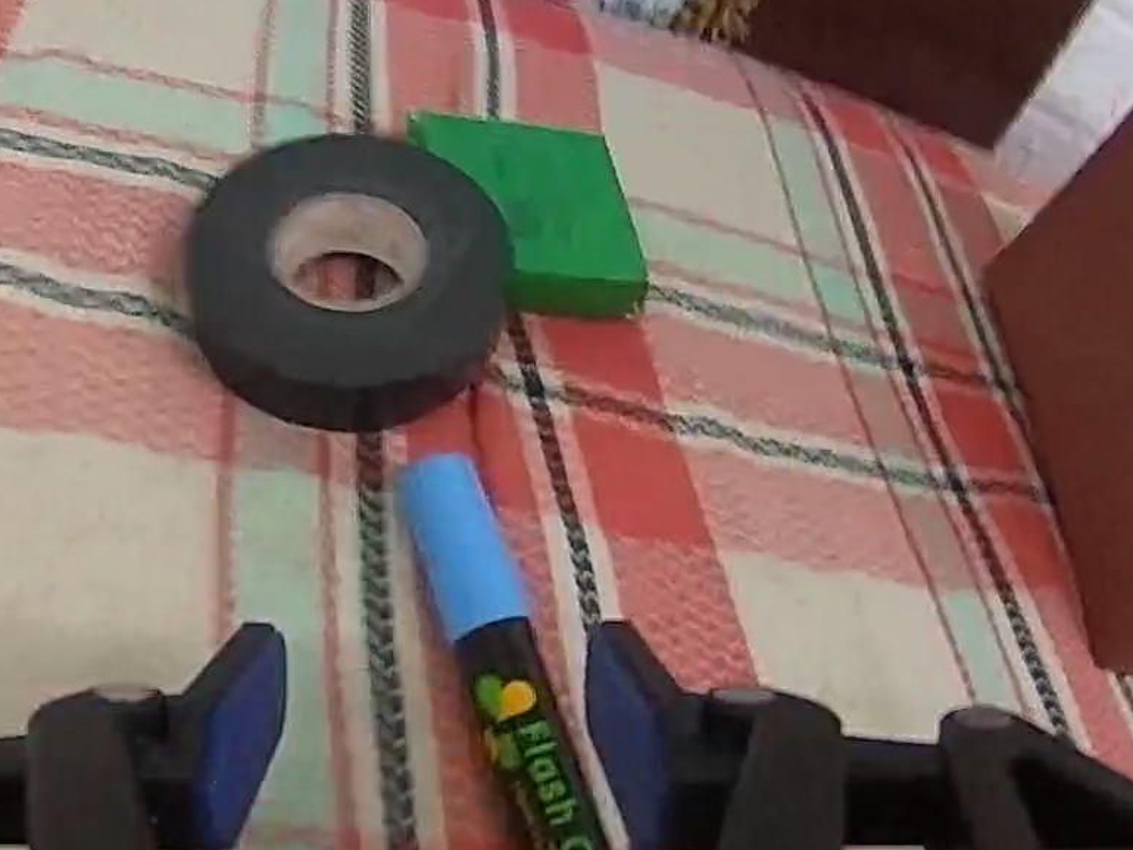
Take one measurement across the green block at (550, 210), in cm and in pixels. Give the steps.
Real span ≈ 6.7 cm
Endpoints: (495, 120), (616, 316)
Apparent span = √((616 - 495)² + (316 - 120)²) = 230 px
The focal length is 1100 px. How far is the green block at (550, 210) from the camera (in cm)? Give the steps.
Depth = focal length × real span / apparent span = 1100 × 6.7 / 230 = 32.0 cm
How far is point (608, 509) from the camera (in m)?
0.259
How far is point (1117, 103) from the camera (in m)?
0.531
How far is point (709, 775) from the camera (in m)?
0.099
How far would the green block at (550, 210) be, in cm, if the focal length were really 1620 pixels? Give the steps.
Depth = focal length × real span / apparent span = 1620 × 6.7 / 230 = 47.2 cm
